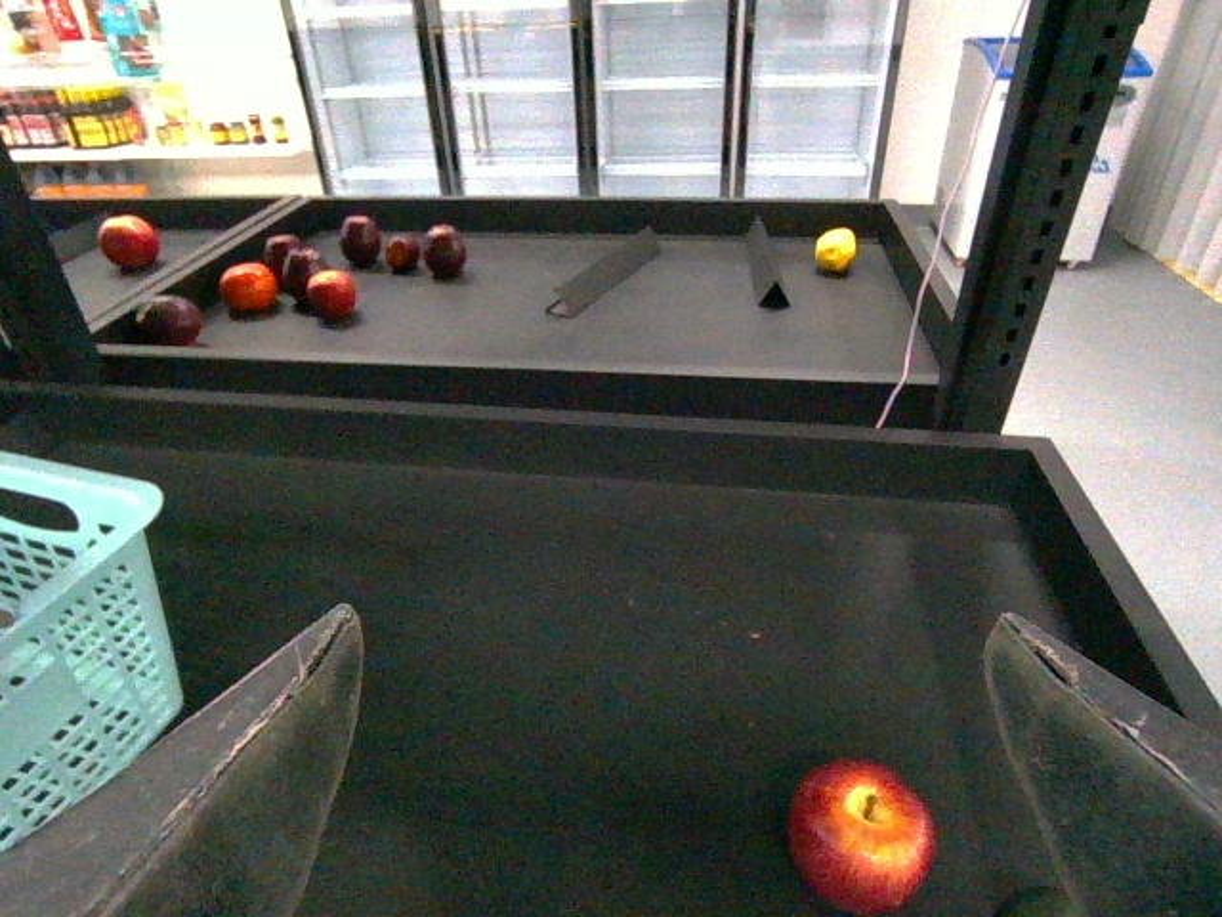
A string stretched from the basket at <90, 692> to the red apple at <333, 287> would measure 0.9 m.
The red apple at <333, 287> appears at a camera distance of 1.2 m.
